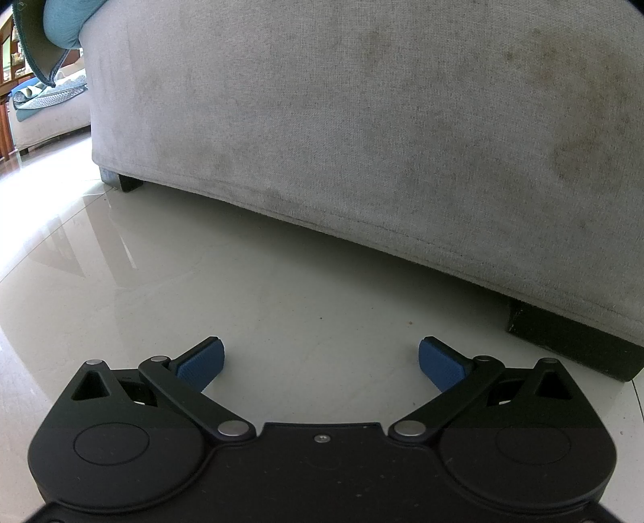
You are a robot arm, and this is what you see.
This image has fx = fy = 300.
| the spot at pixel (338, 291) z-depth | 19 cm |
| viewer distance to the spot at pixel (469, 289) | 19 cm |
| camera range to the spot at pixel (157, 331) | 16 cm |
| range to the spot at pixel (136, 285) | 20 cm |
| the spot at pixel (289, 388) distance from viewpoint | 14 cm |
